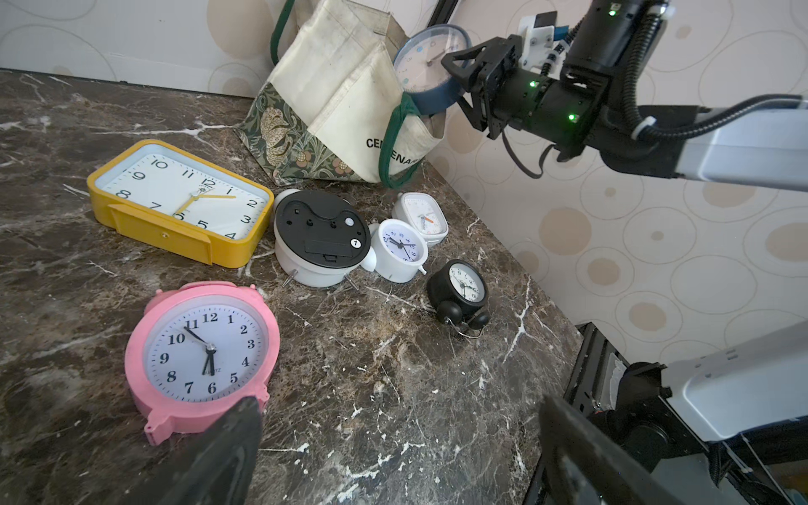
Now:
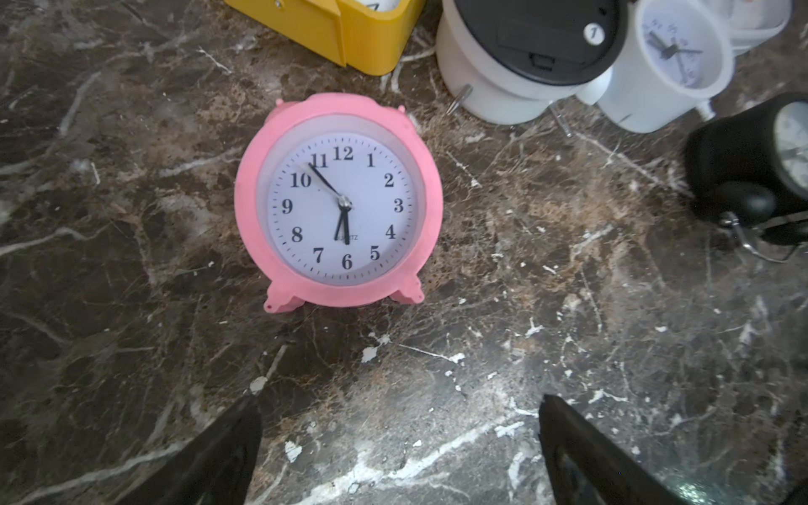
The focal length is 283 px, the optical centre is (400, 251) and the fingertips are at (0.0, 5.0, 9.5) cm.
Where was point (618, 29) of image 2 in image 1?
[366, 240]
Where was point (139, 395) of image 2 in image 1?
out of view
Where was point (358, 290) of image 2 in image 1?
[221, 401]
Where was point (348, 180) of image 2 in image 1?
[214, 333]
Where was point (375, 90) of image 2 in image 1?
[234, 276]
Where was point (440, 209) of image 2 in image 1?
[279, 340]
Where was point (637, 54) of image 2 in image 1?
[383, 248]
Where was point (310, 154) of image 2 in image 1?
[185, 321]
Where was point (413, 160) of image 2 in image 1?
[259, 315]
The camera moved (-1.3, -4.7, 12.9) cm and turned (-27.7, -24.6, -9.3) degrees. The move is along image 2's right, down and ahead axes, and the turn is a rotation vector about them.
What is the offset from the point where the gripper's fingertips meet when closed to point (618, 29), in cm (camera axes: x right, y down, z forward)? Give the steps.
Match in image 1: (366, 240)
Lens distortion: small
With the camera's turn undone = (366, 240) rotated by (27.7, 24.6, 9.3) degrees = (513, 86)
Parallax in x = 513 − 618 = -105 px
Pixels from centre = 513 − 400 = 113 px
Depth = (focal length × move right − pixels from centre × move ahead) / parallax = (283 × (-1.3) − 113 × 12.9) / (-105) = (-367.9 − 1457.7) / (-105) = -1825.6 / (-105) = 17.4 cm
Right of the camera ≈ 13.4 cm
Down from the camera ≈ -12.9 cm
Offset = (right, down, depth) − fingertips = (13.4, -12.9, 17.4) − (0.0, 5.0, 9.5) = (13.4, -17.9, 7.9) cm
Between the fingers? no
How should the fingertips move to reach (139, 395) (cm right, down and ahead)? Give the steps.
Match in image 1: out of view, so can't triangulate
Depth by eye ≈ 14.9 cm
Right of the camera ≈ -13.8 cm
Down from the camera ≈ 7.1 cm
Offset = (right, down, depth) − fingertips = (-13.8, 7.1, 14.9) − (0.0, 5.0, 9.5) = (-13.8, 2.1, 5.4) cm
Between the fingers? no
